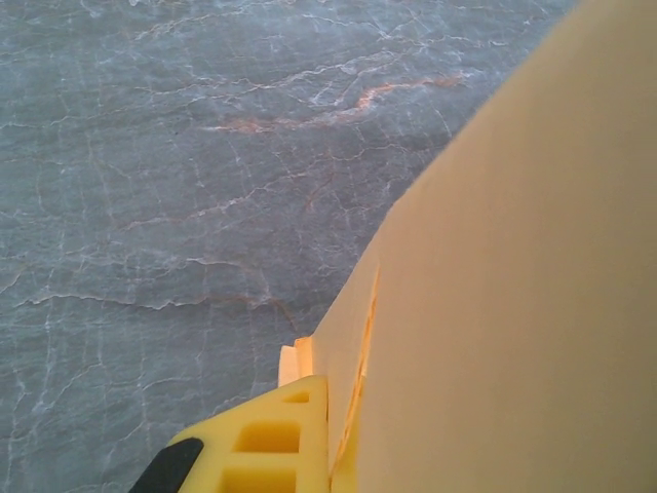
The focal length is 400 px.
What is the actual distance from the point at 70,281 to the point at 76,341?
1.07 inches

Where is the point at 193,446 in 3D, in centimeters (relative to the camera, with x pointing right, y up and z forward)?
(-2.0, -3.1, 6.2)

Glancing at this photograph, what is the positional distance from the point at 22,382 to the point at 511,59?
0.34 meters

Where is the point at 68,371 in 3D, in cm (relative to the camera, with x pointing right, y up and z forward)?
(-10.1, -4.9, 15.9)

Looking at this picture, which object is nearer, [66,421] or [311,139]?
[66,421]

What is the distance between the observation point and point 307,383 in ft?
0.28

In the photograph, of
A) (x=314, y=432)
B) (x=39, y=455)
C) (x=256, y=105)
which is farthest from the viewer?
(x=256, y=105)

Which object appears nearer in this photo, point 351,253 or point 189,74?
point 351,253

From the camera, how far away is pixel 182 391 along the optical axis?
0.16 metres

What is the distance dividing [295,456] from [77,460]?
13.0 centimetres

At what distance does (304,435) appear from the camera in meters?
0.07

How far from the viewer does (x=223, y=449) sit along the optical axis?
0.202 feet

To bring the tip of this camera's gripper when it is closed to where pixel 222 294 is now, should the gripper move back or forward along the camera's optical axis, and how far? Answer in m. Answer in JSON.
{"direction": "forward", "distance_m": 0.088}

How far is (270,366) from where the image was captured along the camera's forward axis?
17.1 cm

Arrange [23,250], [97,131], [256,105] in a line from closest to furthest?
[23,250]
[97,131]
[256,105]

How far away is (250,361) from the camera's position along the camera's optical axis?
0.561 ft

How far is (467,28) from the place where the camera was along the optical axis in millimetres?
297

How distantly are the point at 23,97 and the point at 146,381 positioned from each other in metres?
0.17

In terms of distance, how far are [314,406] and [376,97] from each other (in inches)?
8.56

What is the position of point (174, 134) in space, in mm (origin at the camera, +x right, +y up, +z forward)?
(-80, 61, 216)

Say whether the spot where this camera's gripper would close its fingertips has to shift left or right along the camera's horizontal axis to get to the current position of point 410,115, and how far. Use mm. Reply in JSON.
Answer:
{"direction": "right", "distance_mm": 52}

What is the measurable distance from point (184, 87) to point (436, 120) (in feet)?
0.50

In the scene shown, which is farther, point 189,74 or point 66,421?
point 189,74

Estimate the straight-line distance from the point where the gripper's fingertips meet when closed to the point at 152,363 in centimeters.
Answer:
10.2

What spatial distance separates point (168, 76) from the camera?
234 mm

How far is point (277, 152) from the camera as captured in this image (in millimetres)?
221

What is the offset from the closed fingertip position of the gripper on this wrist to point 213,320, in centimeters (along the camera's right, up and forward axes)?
(-4.9, 0.3, 8.2)
